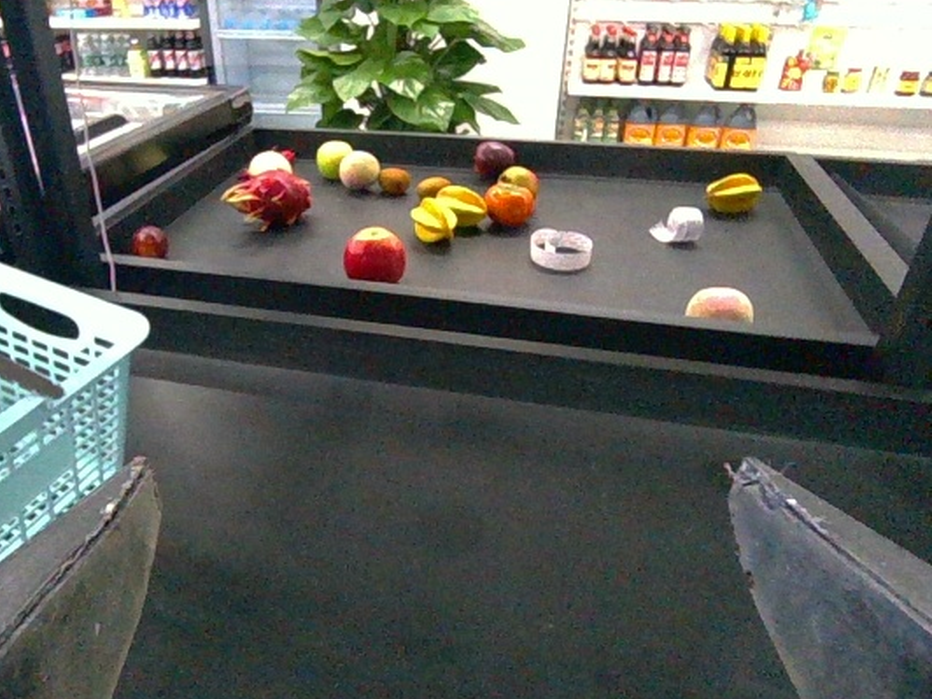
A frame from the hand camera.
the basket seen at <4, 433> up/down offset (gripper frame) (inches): 8.5 down
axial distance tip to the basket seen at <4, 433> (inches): 10.6
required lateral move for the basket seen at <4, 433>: left
